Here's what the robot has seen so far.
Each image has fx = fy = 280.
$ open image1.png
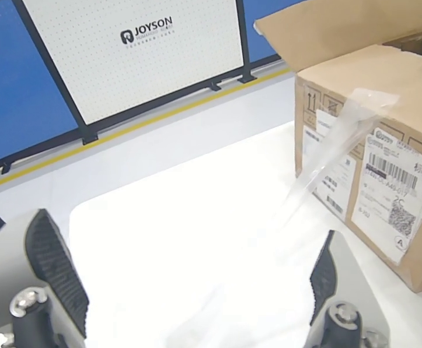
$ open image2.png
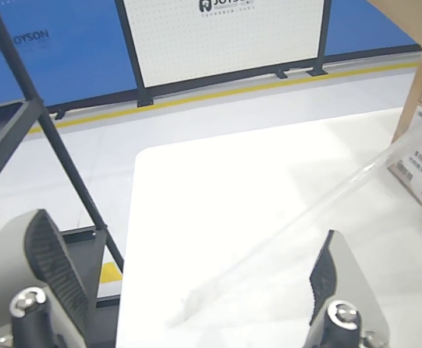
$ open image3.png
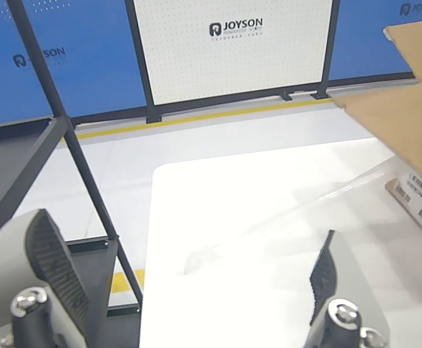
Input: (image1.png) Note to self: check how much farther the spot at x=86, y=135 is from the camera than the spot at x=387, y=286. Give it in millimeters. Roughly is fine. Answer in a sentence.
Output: I'd say 2039 millimeters.
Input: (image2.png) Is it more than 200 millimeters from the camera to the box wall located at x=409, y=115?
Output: Yes
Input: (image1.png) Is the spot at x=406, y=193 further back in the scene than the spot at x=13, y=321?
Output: Yes
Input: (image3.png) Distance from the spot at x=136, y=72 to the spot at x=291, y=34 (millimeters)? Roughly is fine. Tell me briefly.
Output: About 1231 millimeters.
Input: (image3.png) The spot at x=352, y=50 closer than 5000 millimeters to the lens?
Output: Yes
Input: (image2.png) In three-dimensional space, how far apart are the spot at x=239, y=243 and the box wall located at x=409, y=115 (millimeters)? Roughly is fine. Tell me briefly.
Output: Best guess: 267 millimeters.
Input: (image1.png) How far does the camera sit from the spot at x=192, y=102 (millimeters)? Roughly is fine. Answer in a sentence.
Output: Its depth is about 2545 millimeters.
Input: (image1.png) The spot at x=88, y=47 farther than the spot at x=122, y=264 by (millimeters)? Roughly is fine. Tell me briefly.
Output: Something like 1699 millimeters.
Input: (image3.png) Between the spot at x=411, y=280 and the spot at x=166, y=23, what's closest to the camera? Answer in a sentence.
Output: That would be the spot at x=411, y=280.
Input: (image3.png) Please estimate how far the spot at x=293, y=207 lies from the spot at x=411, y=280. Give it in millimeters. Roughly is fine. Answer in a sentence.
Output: My estimate is 176 millimeters.
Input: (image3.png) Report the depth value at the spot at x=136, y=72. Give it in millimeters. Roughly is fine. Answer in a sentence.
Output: That's 2302 millimeters.
